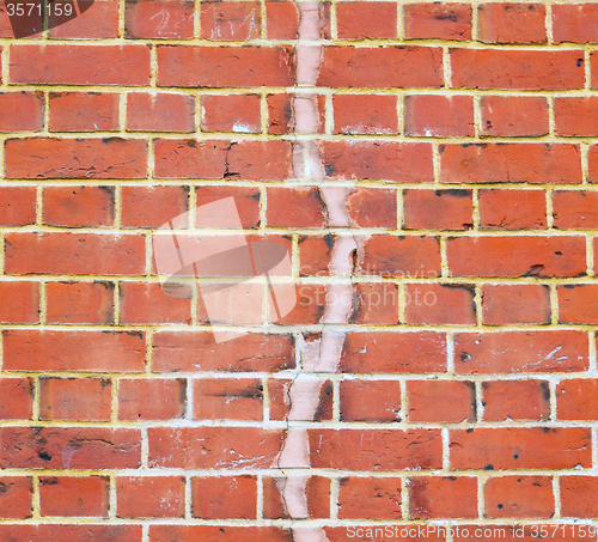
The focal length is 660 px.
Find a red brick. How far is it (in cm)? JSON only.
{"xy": [75, 158], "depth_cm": 100.2}
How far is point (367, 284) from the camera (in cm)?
100.5
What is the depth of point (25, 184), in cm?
100.3
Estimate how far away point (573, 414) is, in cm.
99.9
